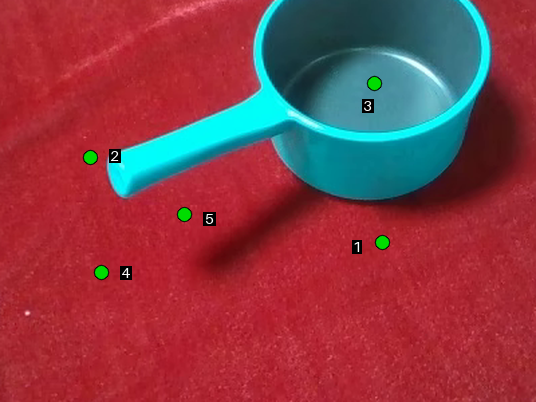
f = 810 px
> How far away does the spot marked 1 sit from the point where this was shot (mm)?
Maybe 411 mm.
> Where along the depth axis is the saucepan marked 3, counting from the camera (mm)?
About 454 mm.
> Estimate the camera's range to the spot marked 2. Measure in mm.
Roughly 442 mm from the viewpoint.
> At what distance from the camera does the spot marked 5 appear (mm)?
The spot marked 5 sits about 422 mm away.
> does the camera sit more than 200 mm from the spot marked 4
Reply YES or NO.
YES
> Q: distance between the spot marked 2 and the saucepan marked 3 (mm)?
Around 162 mm.
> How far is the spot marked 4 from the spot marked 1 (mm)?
Around 142 mm, point to point.
